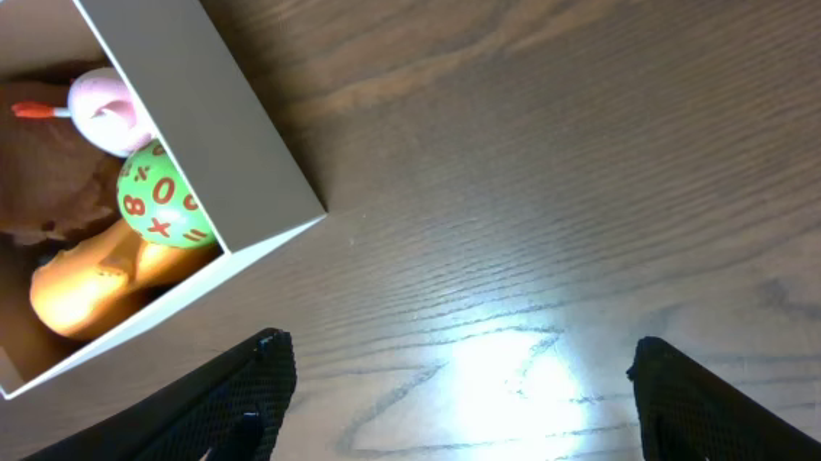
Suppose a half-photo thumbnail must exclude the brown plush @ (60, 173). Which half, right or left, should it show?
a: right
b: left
a
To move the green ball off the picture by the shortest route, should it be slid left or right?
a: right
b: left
b
